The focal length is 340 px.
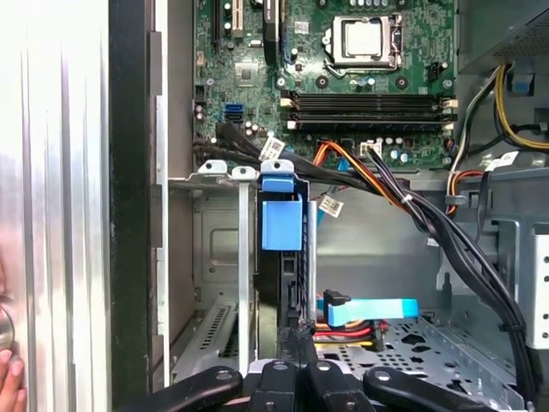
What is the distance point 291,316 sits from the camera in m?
0.186

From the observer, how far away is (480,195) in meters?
0.259

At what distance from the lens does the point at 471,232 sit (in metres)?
0.274

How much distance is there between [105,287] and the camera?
0.339m

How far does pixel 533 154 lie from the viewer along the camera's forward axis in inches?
11.51

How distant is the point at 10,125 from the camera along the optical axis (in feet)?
1.102

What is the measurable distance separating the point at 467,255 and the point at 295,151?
0.550ft

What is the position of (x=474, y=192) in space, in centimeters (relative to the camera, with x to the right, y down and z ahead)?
(16.7, -1.4, 28.0)

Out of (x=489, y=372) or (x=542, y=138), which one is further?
(x=542, y=138)

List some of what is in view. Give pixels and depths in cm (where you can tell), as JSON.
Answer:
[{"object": "disk", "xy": [282, 249], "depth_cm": 18.1}, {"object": "motherboard", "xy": [343, 77], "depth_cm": 31.8}, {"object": "flat blue data cable", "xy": [369, 312]}]

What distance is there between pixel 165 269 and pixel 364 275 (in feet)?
0.740

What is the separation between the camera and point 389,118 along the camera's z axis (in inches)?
12.26

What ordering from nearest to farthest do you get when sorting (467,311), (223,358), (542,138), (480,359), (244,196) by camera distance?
(244,196) < (223,358) < (480,359) < (467,311) < (542,138)

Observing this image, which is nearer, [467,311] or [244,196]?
[244,196]

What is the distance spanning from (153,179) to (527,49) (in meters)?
0.313

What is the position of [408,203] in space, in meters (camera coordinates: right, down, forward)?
(0.104, -0.005, 0.263)

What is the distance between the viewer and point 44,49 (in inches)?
13.16

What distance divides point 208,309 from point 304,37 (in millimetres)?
278
